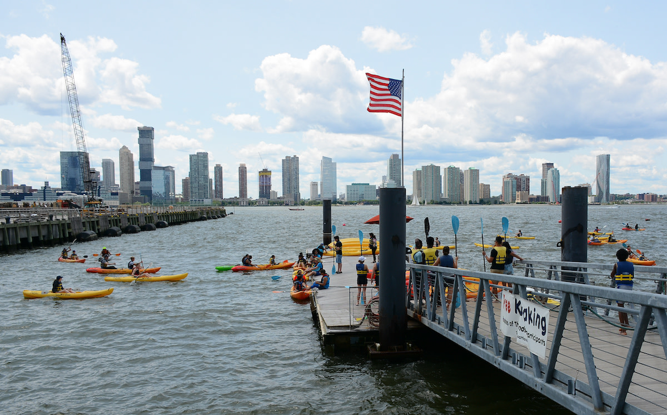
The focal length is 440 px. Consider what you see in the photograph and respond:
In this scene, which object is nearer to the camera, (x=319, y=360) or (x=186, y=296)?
(x=319, y=360)

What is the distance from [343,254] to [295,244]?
20.8m

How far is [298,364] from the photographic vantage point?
41.0 ft

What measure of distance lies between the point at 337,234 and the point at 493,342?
59070mm

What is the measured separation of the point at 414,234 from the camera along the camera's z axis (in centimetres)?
6134

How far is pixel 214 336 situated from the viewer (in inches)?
610

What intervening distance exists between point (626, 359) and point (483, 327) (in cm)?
518

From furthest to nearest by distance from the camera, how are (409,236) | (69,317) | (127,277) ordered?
(409,236) → (127,277) → (69,317)

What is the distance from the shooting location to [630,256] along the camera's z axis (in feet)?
95.2

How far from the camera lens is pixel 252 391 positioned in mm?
10891

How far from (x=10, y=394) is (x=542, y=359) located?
1249 centimetres

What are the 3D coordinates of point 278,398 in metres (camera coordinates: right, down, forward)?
(-1.32, 4.60, 10.48)

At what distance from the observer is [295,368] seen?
481 inches

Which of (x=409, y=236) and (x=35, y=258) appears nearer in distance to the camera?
(x=35, y=258)

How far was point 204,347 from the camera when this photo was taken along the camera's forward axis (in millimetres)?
14352

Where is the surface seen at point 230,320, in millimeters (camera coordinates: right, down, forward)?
(-4142, 4544, 17500)

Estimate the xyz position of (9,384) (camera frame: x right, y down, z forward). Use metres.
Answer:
(-8.67, 4.75, 11.65)

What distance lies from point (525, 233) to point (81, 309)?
55726 millimetres

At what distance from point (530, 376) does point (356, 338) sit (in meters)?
5.86

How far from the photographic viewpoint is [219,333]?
15.9m

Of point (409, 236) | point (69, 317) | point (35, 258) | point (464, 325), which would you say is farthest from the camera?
point (409, 236)

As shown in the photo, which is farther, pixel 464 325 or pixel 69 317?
pixel 69 317

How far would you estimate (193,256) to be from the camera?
39.6 m
